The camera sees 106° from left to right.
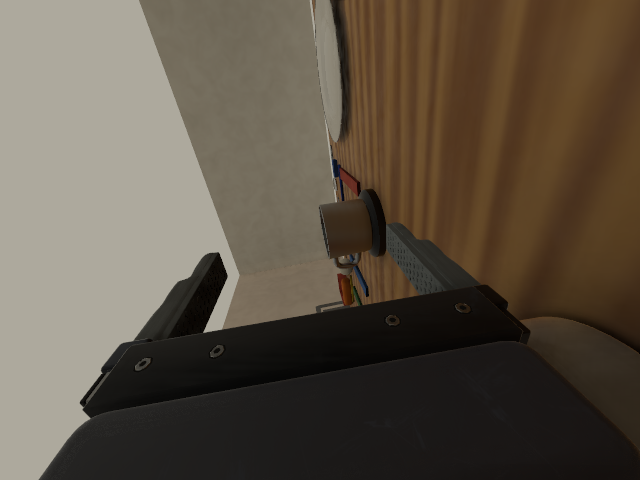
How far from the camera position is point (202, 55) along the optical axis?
4.979 meters

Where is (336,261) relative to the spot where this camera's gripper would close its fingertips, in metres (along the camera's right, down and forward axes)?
(0.040, 0.032, 0.281)

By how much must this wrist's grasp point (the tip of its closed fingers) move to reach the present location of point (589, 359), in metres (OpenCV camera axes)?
(0.111, 0.038, -0.073)

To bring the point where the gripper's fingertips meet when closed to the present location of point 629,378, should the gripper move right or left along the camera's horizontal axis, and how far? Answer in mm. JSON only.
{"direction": "right", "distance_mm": 118}

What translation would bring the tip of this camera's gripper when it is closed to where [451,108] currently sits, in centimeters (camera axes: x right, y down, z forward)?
(10.4, -10.1, 0.9)

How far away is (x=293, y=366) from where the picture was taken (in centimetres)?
6.0

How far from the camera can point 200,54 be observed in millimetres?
4969

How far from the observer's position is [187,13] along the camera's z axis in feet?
15.350

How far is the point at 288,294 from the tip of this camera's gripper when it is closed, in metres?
6.199

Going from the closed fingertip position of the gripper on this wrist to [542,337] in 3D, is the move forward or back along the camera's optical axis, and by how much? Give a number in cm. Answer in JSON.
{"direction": "back", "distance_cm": 6.1}

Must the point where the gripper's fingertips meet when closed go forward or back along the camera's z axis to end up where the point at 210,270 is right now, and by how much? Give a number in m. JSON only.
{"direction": "back", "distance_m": 0.023}

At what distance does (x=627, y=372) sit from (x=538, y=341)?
0.078 ft

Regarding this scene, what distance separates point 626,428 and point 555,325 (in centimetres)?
4.2

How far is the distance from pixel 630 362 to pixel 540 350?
0.027 meters

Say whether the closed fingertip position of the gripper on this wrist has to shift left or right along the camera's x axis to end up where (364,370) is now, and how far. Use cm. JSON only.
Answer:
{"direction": "right", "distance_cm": 2.0}

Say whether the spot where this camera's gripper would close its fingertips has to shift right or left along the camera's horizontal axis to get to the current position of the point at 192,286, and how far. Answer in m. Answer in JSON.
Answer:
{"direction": "left", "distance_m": 0.056}

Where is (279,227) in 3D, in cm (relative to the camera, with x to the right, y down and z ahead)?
(-114.6, -35.4, 681.4)

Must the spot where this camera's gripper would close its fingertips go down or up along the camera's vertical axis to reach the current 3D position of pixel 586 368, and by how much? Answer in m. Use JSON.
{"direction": "down", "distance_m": 0.040}

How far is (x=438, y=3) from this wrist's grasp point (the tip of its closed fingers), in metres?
0.193

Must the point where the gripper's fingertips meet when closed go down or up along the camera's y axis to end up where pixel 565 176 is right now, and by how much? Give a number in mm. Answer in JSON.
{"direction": "up", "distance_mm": 35}
